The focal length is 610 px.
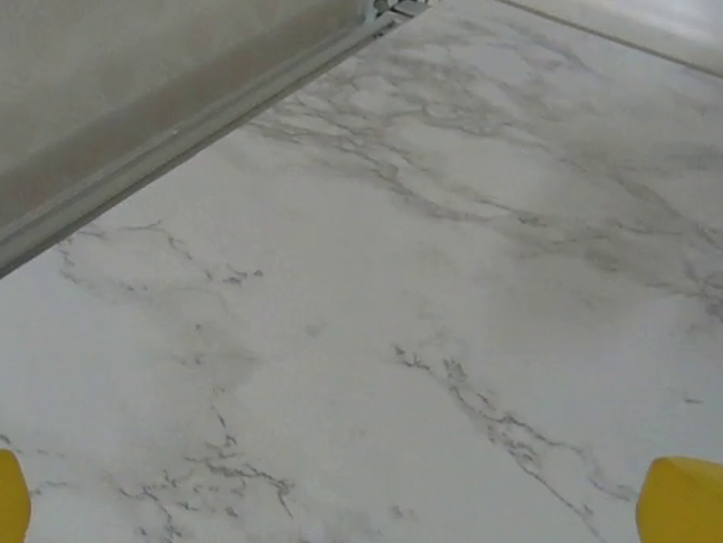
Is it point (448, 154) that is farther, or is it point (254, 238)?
point (448, 154)

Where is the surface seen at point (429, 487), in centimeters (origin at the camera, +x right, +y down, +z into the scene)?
(2.2, 7.0, 19.5)

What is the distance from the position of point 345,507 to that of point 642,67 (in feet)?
1.188

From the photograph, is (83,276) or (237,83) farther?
(237,83)

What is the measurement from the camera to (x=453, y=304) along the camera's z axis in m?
0.251

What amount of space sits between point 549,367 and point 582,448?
0.034m

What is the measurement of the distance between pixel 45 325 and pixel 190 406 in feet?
0.221

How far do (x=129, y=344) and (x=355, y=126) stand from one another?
6.92 inches

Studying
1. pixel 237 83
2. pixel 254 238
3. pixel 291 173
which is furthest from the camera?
pixel 237 83

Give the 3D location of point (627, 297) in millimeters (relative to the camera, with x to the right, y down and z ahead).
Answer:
(113, 11, 265)

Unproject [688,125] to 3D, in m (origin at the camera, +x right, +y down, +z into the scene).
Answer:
(0.192, -0.086, 0.372)

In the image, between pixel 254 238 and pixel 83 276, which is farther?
pixel 254 238

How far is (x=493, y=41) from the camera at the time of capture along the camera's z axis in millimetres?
425

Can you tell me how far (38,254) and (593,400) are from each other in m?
0.229

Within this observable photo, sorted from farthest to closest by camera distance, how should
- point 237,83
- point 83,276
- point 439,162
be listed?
point 237,83 → point 439,162 → point 83,276

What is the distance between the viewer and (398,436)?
206 millimetres

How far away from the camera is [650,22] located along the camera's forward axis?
0.441 metres

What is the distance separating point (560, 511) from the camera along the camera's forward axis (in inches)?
7.65

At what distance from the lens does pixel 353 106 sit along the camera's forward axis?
349mm

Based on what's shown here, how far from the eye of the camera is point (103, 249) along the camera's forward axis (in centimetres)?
25.1

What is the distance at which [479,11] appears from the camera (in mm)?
455

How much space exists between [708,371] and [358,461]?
0.145 metres

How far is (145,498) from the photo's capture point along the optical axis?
181 millimetres
